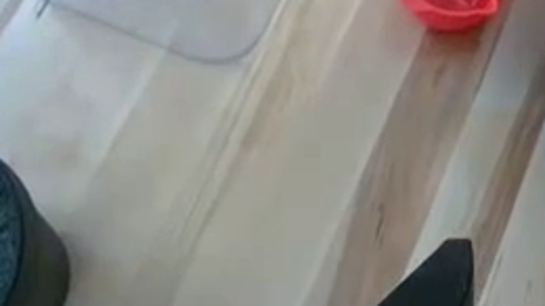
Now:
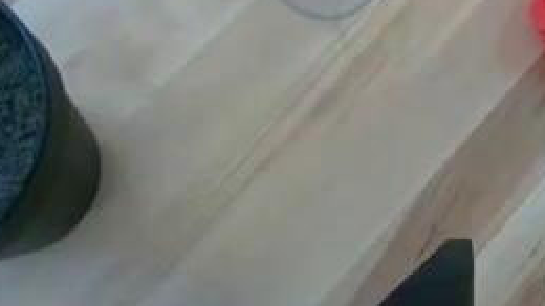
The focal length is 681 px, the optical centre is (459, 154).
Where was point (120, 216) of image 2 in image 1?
[100, 289]
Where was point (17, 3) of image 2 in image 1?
out of view
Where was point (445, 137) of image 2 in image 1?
[366, 128]
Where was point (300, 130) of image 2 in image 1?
[238, 163]
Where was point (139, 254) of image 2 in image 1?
out of view
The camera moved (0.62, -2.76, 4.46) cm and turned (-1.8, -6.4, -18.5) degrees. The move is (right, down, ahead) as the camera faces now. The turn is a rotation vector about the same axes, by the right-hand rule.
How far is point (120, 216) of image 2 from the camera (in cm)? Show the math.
Same point in image 1: (100, 289)
Lens distortion: small
With the camera's turn undone = (100, 289) rotated by (1.8, 6.4, 18.5) degrees = (173, 159)
Disparity in y = 159 - 216 = -57 px
Pixels from centre = 159 - 154 = 5 px
Depth = (focal length · move down - pixels from centre · move ahead) / disparity = (681 · (-2.76) - 5 · 4.46) / (-57) = (-1879.56 - 22.3) / (-57) = -1901.86 / (-57) = 33.4 cm
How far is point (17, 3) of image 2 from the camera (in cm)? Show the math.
Same point in image 1: out of view, so can't triangulate
Depth ≈ 35.0 cm
